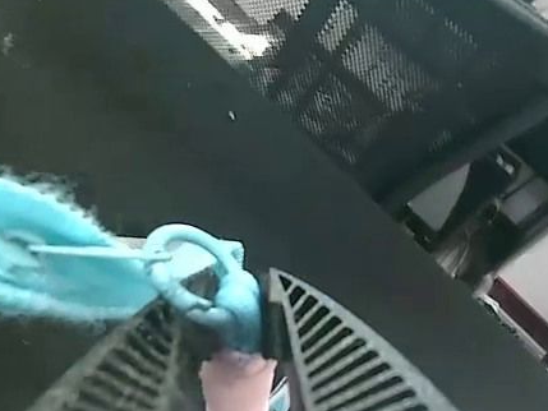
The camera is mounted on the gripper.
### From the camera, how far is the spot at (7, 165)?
340 mm

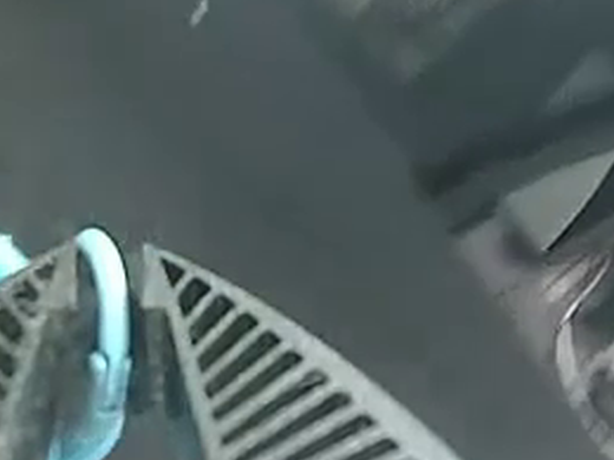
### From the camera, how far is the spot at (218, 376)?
110 mm

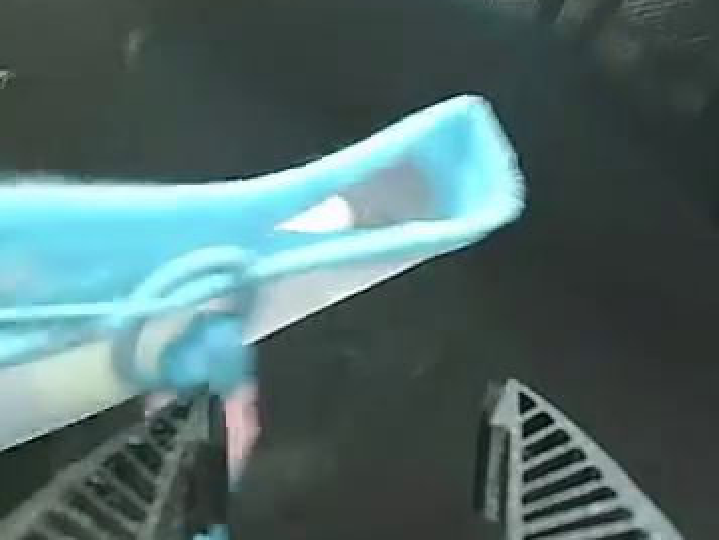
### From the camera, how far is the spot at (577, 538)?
100 mm

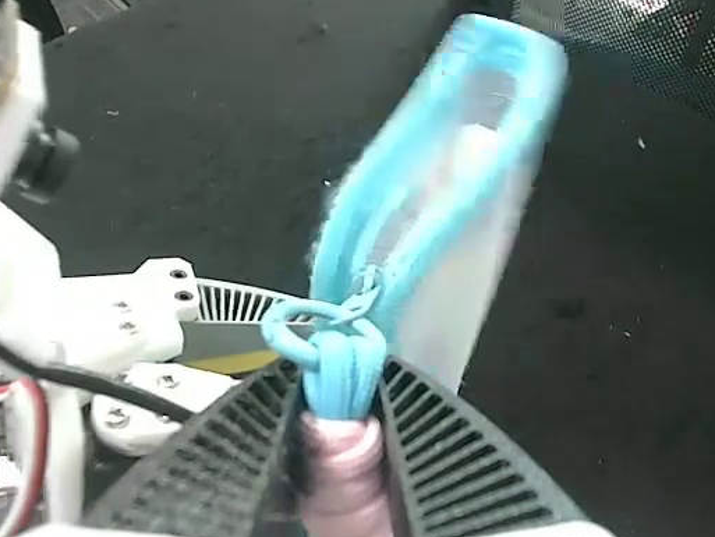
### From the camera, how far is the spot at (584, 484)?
315 mm

